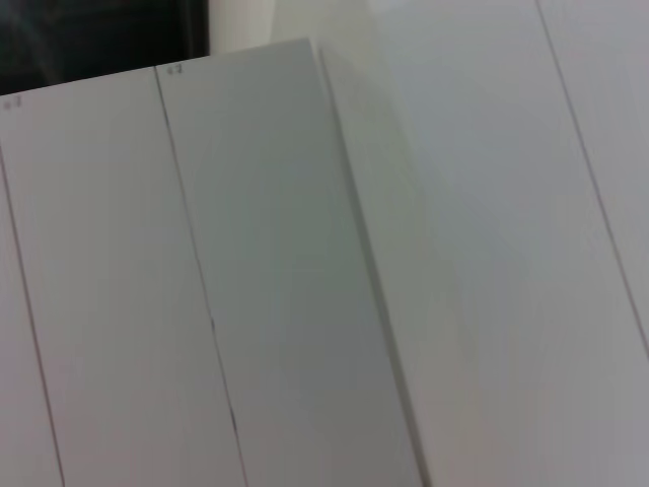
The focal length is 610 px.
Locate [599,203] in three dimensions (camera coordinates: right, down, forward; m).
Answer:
(0.248, -0.040, 0.573)

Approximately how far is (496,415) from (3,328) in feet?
3.51

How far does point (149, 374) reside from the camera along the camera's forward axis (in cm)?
136.8

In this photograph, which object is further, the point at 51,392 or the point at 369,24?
the point at 51,392

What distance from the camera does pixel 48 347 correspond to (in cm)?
136.2

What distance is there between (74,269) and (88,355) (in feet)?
0.64

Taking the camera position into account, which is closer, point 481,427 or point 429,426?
point 481,427

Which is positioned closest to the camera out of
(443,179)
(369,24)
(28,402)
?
(443,179)

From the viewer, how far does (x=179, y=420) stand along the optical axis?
53.40 inches

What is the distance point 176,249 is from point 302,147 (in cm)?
37.9

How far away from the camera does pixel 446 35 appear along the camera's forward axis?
773 millimetres

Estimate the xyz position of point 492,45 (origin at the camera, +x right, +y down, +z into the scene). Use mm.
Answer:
(177, -222, 682)

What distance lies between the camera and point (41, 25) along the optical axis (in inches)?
173.08

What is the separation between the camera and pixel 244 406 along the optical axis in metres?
1.37

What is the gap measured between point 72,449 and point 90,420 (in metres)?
0.07

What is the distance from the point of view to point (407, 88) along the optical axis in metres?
0.92

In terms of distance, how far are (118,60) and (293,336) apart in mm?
3924

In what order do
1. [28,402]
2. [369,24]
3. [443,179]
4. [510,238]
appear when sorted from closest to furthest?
[510,238], [443,179], [369,24], [28,402]

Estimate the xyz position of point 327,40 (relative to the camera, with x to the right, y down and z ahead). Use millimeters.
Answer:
(-10, -471, 1408)

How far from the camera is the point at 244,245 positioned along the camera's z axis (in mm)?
1426

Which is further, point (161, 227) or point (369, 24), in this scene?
point (161, 227)

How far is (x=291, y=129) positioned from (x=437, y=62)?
703 mm

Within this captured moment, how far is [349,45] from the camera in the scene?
1264 millimetres
